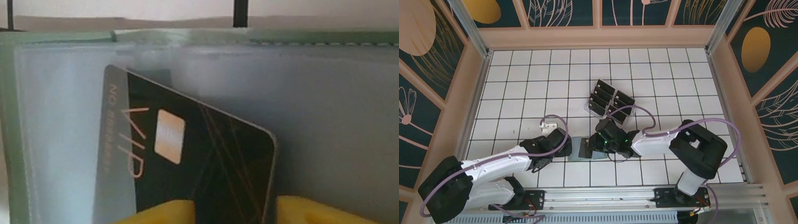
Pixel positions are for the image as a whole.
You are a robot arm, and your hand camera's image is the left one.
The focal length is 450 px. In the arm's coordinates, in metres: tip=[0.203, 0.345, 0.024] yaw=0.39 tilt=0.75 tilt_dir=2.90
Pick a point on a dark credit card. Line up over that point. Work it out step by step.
Dark credit card: at (202, 144)
Spot straight below the gripper: (246, 216)
Offset right in the picture ≈ -0.011 m
Offset up in the picture ≈ 0.014 m
Picture right, in the arm's axes = (cos(yaw), sin(yaw)) = (cos(0.39), sin(0.39)) = (0.925, 0.380)
Picture up, in the arm's axes = (-sin(yaw), cos(yaw)) = (-0.380, 0.925)
Move = offset right * picture right + offset up * picture up = -0.011 * (0.925, 0.380) + 0.014 * (-0.380, 0.925) = (-0.015, 0.009) m
New position = tip + move = (0.203, 0.345) + (-0.015, 0.009) = (0.188, 0.354) m
Length of the move = sqrt((-0.015)^2 + 0.009^2) = 0.017 m
Already lined up (within 0.02 m)? 0.017 < 0.02, so yes
